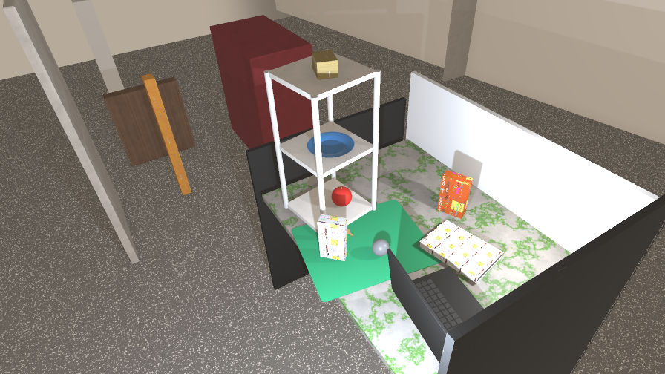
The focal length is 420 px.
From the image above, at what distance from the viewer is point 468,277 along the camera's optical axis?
51.78 inches

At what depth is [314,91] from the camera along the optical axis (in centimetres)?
115.8

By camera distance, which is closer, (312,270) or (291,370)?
(312,270)

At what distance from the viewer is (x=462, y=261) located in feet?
4.41

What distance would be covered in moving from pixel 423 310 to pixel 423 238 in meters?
0.40

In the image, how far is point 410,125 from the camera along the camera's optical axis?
6.242ft

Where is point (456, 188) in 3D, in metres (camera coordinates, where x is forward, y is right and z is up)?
(1.468, 0.430, -0.004)

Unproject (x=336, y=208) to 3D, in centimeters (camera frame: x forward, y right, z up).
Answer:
(157.7, 1.5, -7.9)

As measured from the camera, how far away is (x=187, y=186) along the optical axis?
2.73 meters

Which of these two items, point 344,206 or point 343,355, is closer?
point 344,206

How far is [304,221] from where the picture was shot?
5.073 feet

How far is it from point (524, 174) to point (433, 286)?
1.689ft

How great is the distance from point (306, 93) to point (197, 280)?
143.1 centimetres

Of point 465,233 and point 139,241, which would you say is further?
point 139,241

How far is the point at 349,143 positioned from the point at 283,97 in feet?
4.43

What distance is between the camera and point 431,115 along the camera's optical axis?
5.752 feet

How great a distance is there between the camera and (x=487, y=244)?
1.40 metres

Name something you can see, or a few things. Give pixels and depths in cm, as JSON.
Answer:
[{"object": "ball", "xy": [380, 247], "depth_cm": 136.9}, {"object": "box", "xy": [325, 64], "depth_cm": 119.1}, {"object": "plate", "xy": [332, 144], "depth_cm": 142.6}]
